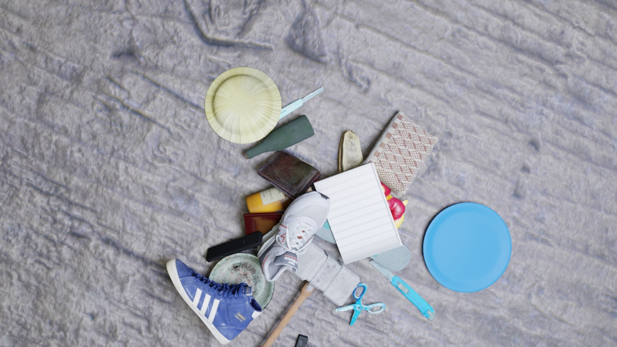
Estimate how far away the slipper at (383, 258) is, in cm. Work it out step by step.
Edge pixels: (316, 232), (409, 261)
Actual span across the view ≈ 23.3 cm
Span in pixels = √((409 - 316)² + (261 - 232)²) = 97 px
Focal length ≈ 440 px
Depth = focal length · actual span / span in pixels = 440 · 23.3 / 97 = 105.7 cm
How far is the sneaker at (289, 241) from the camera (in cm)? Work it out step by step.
Edge pixels: (318, 192), (267, 280)
Actual span across the view ≈ 22.4 cm
Span in pixels = √((318 - 267)² + (280 - 192)²) = 102 px
Depth = focal length · actual span / span in pixels = 440 · 22.4 / 102 = 96.6 cm
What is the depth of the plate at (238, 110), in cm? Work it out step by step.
Edge pixels: (204, 105), (281, 105)
Actual span across the view ≈ 18.2 cm
Span in pixels = 281 - 204 = 77 px
Depth = focal length · actual span / span in pixels = 440 · 18.2 / 77 = 104.0 cm
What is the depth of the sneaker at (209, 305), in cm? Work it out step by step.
Edge pixels: (171, 259), (236, 336)
Actual span across the view ≈ 22.7 cm
Span in pixels = √((236 - 171)² + (336 - 259)²) = 101 px
Depth = focal length · actual span / span in pixels = 440 · 22.7 / 101 = 98.9 cm
